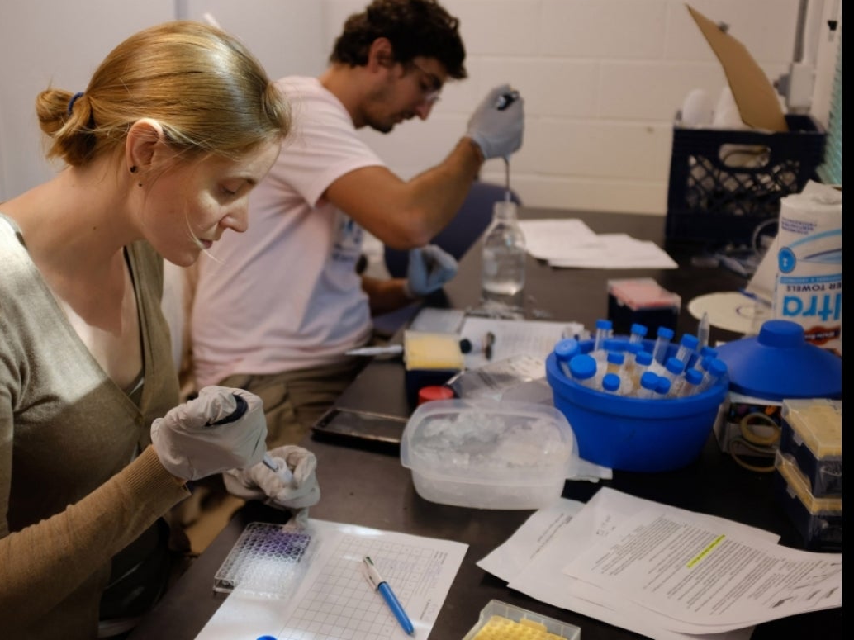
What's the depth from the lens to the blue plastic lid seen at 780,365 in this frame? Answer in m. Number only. 1.57
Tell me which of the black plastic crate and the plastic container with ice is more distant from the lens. black plastic crate
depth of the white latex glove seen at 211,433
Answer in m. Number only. 1.38
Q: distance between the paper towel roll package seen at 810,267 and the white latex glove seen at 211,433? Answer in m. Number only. 0.79
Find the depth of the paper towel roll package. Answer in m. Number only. 1.67
